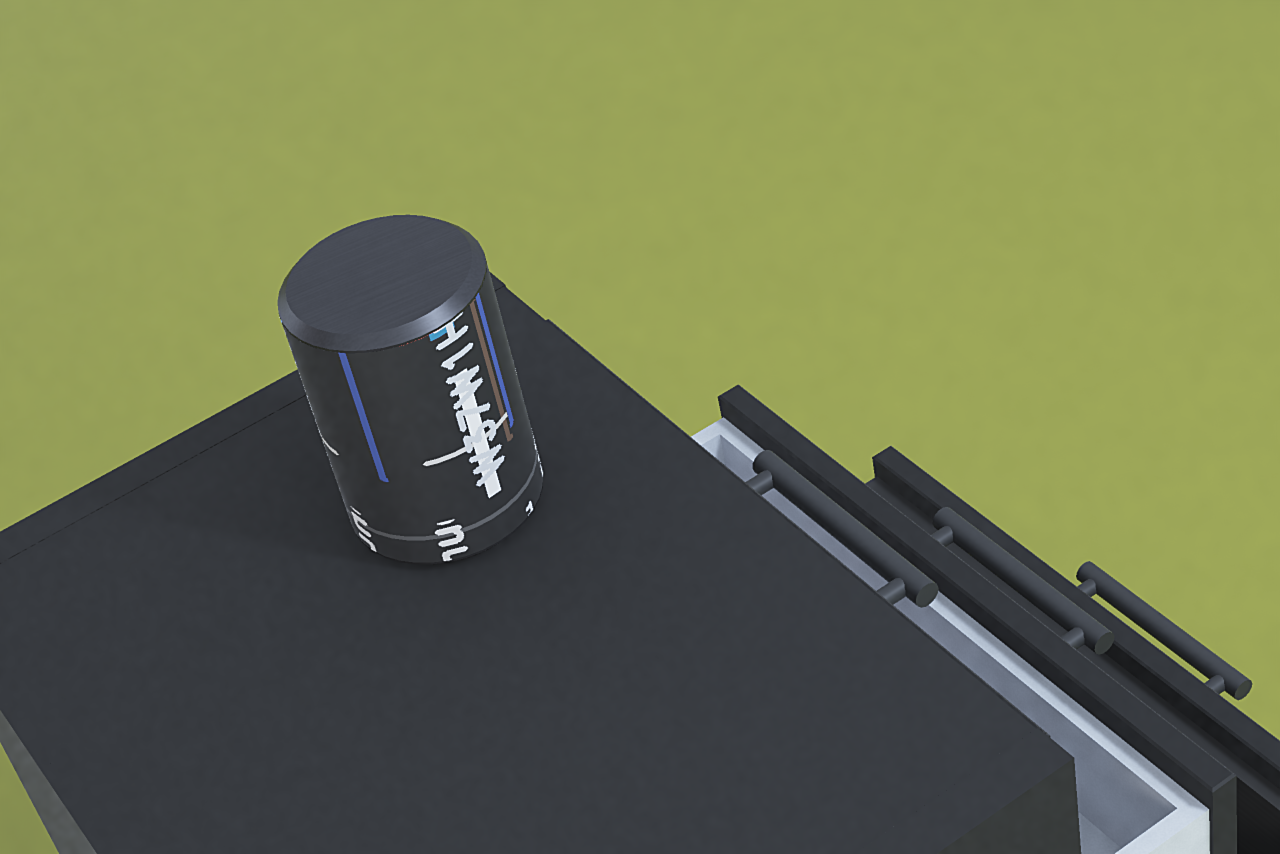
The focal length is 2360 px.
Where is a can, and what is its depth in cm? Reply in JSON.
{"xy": [413, 387], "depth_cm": 80.1}
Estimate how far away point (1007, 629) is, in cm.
93.8
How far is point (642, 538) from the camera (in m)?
0.853
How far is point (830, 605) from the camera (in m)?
0.812
